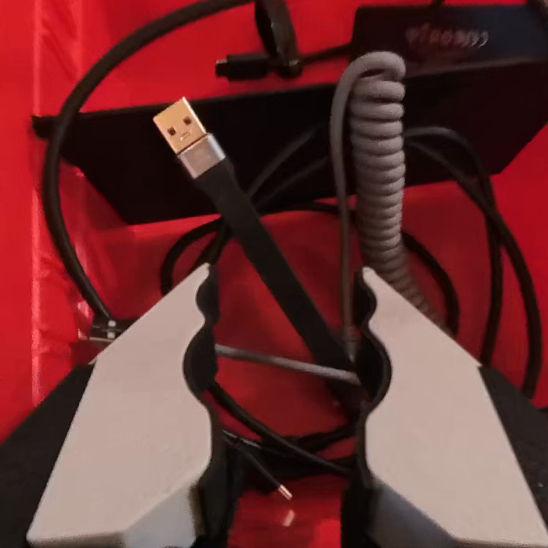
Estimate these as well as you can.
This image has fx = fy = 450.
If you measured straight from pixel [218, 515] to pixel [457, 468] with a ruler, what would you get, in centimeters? 4.1
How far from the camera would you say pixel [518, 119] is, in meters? 0.185
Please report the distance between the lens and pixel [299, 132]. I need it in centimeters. 17.1
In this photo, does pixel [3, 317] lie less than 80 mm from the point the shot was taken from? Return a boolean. false
